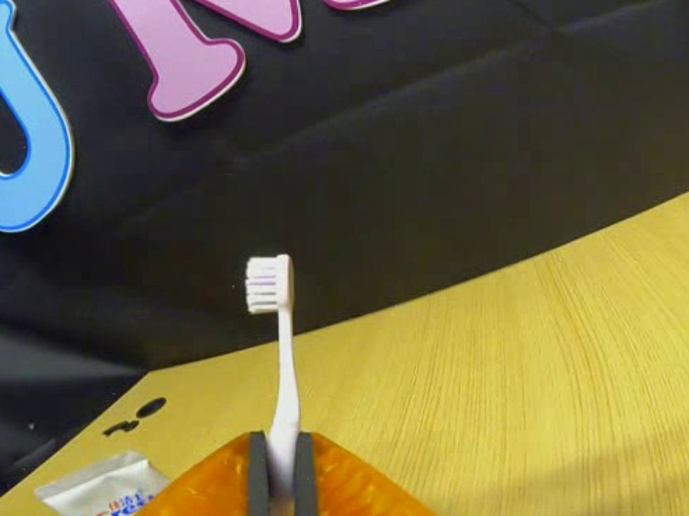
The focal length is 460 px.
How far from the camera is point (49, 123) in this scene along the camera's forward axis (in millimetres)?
438

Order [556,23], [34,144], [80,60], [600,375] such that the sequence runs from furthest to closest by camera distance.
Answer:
[34,144] > [80,60] > [556,23] > [600,375]

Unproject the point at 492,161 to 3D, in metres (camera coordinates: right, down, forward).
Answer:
(0.150, -0.106, 0.423)

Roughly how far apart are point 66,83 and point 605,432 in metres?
0.61

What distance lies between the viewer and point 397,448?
30.1 centimetres

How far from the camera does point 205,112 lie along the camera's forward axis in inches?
16.68

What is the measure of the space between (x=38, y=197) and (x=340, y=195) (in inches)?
15.87

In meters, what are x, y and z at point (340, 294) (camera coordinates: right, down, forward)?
(-0.003, 0.050, 0.546)

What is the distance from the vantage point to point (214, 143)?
1.452 ft

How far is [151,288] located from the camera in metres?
0.57

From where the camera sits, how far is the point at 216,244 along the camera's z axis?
20.27 inches

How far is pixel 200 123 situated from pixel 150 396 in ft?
1.60

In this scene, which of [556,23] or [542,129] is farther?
[542,129]

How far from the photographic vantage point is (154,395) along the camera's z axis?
638 millimetres

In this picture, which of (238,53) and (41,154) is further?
(41,154)

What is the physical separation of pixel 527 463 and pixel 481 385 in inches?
4.09

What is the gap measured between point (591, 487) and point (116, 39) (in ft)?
1.90

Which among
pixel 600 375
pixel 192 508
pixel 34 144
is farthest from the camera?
pixel 34 144

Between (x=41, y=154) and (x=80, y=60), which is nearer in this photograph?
(x=80, y=60)

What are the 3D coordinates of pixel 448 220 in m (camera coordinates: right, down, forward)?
(0.111, -0.044, 0.466)

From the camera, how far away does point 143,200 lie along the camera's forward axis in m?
0.49

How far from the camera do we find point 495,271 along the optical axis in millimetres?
495

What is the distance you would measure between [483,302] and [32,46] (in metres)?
0.61
